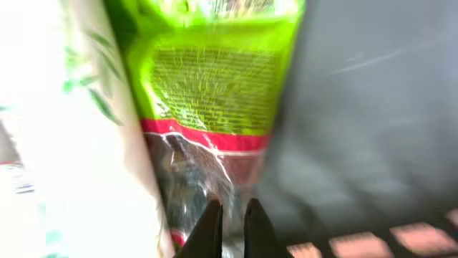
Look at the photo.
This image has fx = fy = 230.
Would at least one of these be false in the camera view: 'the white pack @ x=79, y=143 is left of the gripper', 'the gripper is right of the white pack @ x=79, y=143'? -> no
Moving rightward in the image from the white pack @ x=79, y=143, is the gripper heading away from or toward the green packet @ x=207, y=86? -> toward
